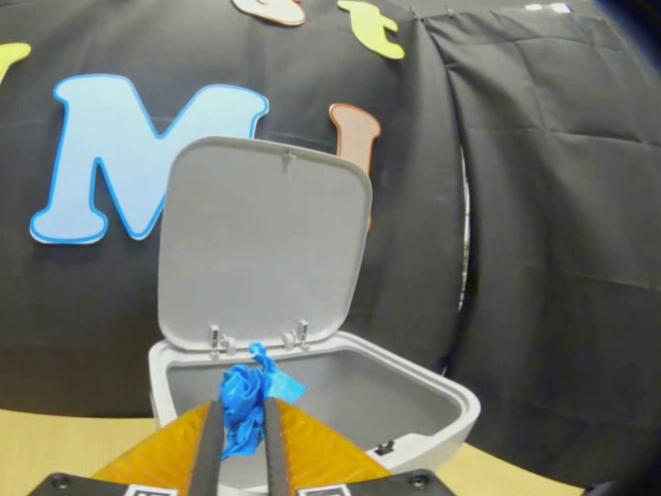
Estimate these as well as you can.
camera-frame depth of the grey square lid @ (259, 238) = 29.0 centimetres
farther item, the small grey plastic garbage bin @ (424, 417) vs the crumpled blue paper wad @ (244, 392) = the small grey plastic garbage bin
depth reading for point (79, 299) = 37.6 centimetres
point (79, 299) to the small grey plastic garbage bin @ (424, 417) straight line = 50.1 centimetres
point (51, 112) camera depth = 32.4 centimetres
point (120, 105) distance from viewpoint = 39.3 centimetres
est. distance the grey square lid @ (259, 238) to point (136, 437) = 46.3 centimetres
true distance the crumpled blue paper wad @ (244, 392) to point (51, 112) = 55.3 centimetres
